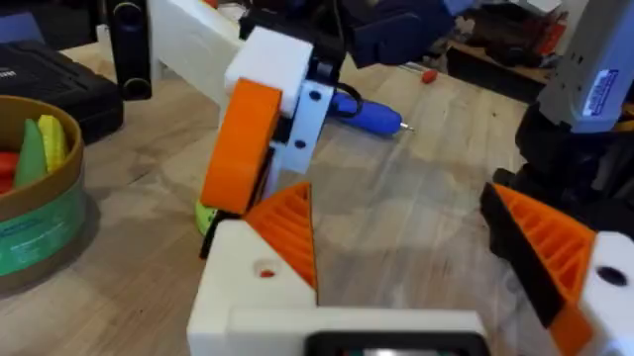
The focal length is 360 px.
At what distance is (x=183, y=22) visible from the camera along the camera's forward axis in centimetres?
24.4

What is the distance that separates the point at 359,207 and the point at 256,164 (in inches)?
11.44

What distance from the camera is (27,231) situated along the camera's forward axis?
0.241 metres

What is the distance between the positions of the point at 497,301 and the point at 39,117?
45.3cm

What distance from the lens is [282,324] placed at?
8.5cm

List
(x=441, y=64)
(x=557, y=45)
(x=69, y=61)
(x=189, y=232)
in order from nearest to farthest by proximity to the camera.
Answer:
(x=189, y=232)
(x=69, y=61)
(x=441, y=64)
(x=557, y=45)

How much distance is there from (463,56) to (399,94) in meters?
1.324

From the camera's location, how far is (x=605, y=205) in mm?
382

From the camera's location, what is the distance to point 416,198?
473 millimetres

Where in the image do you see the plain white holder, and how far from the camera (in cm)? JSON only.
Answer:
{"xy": [248, 291], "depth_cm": 9.7}

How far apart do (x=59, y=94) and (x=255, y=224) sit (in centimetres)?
36.0

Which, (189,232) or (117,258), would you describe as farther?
(189,232)

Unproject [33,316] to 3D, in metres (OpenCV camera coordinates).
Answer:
(-0.202, 0.098, 0.260)

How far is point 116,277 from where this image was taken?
296 mm

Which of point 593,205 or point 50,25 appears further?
point 50,25

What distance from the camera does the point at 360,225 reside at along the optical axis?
16.09 inches

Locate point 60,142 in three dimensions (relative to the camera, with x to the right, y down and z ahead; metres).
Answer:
(-0.197, -0.030, 0.281)

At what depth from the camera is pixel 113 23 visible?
0.849ft
